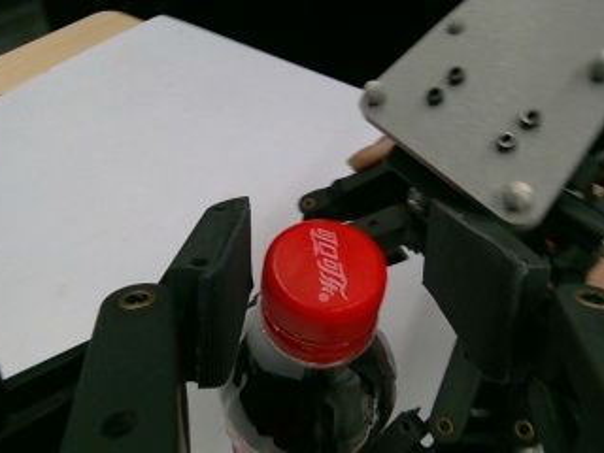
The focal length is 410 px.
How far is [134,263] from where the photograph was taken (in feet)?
1.07

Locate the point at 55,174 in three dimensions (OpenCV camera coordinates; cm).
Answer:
(-21.9, -4.6, 36.9)

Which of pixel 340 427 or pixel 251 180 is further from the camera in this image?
pixel 251 180

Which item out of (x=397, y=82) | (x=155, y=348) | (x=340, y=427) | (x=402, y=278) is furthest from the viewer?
(x=402, y=278)

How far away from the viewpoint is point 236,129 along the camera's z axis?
441 millimetres

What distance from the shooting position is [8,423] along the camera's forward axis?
6.2 cm

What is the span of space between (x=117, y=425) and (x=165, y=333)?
1.6 centimetres

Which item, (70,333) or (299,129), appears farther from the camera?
(299,129)

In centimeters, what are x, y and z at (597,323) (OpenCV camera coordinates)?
(4.7, 1.6, 6.4)

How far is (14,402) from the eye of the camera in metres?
0.06

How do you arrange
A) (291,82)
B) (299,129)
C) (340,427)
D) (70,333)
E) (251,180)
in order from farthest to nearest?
(291,82)
(299,129)
(251,180)
(70,333)
(340,427)

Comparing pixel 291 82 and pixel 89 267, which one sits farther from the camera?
pixel 291 82

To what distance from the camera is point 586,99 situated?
0.12 metres

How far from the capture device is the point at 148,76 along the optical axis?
0.48 meters

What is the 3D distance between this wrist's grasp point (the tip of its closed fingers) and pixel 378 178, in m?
0.08

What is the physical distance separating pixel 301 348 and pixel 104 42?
543 mm

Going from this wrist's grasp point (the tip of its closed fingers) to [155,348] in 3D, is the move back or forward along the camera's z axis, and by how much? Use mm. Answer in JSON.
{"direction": "back", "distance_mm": 51}

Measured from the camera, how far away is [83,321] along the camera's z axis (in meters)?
0.29

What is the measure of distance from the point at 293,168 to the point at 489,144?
0.30 metres

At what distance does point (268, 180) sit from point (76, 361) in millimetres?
338

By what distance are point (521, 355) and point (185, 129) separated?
40.9 cm

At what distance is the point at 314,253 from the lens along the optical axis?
9.8 cm

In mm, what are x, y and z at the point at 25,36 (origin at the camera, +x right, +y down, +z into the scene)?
(-1026, -705, 1535)

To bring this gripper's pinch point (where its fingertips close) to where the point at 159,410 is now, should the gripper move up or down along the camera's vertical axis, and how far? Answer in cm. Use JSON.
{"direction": "down", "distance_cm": 2.0}

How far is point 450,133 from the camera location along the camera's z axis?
0.417 feet

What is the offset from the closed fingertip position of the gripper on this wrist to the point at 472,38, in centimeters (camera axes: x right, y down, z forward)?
(4.4, -6.4, 2.3)

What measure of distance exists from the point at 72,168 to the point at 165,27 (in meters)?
0.28
